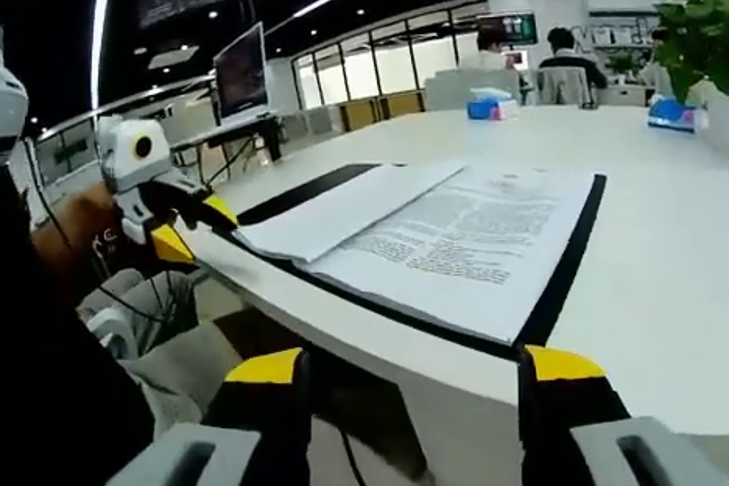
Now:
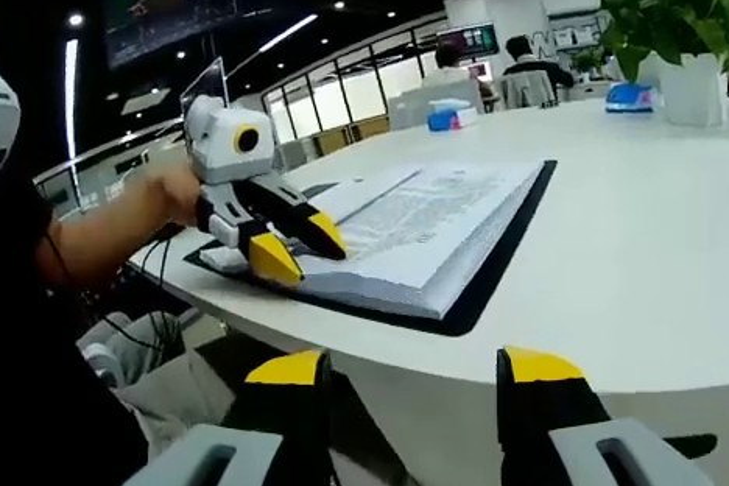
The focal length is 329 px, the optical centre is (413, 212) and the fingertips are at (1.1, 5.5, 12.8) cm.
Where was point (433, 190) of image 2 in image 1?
[485, 192]
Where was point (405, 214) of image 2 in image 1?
[458, 214]
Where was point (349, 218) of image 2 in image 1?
[399, 211]
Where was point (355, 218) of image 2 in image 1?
[405, 212]
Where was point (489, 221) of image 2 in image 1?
[550, 236]
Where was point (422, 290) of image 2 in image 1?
[487, 308]
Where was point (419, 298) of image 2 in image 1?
[481, 318]
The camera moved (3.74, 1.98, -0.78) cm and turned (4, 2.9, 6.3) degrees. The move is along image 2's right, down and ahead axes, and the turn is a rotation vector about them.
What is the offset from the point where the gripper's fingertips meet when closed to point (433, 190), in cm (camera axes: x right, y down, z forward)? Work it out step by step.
Same point in image 1: (485, 192)
Lens distortion: small
Corrected for the turn = (485, 192) rotated by (-4, -2.9, -6.3) degrees = (466, 208)
Disparity in x = 466 − 433 = 33 px
Pixels from centre = 466 − 413 = 53 px
Depth = (focal length × move right − pixels from centre × move ahead) / disparity = (329 × 3.74 − 53 × (-0.78)) / 33 = (1230.46 − (-41.34)) / 33 = 1271.8 / 33 = 38.5 cm
Right of the camera = (x − centre x) × depth / focal length = (433 − 413) × 38.5 / 329 = 2.3 cm
Down from the camera = (y − centre y) × depth / focal length = (190 − 212) × 38.5 / 329 = -2.6 cm
Offset = (right, down, depth) − fingertips = (2.3, -2.6, 38.5) − (1.1, 5.5, 12.8) = (1.2, -8.1, 25.7) cm
Between the fingers? no
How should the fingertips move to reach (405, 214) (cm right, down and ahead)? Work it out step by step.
Same point in image 1: (458, 214)
Lens distortion: small
Corrected for the turn = (458, 214) rotated by (-4, -2.9, -6.3) degrees = (442, 233)
Disparity in x = 442 − 405 = 37 px
Pixels from centre = 442 − 413 = 29 px
Depth = (focal length × move right − pixels from centre × move ahead) / disparity = (329 × 3.74 − 29 × (-0.78)) / 37 = (1230.46 − (-22.62)) / 37 = 1253.08 / 37 = 33.9 cm
Right of the camera = (x − centre x) × depth / focal length = (405 − 413) × 33.9 / 329 = -0.8 cm
Down from the camera = (y − centre y) × depth / focal length = (214 − 212) × 33.9 / 329 = 0.2 cm
Offset = (right, down, depth) − fingertips = (-0.8, 0.2, 33.9) − (1.1, 5.5, 12.8) = (-1.9, -5.3, 21.1) cm
Between the fingers? no
